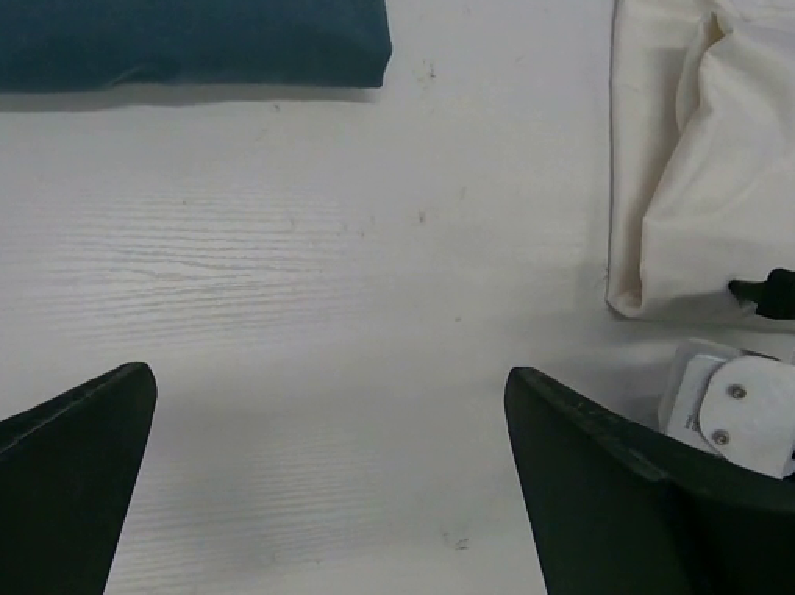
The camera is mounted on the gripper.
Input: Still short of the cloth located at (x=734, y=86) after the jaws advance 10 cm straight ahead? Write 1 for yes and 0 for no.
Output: 1
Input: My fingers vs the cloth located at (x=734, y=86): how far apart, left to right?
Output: 22.8 cm right
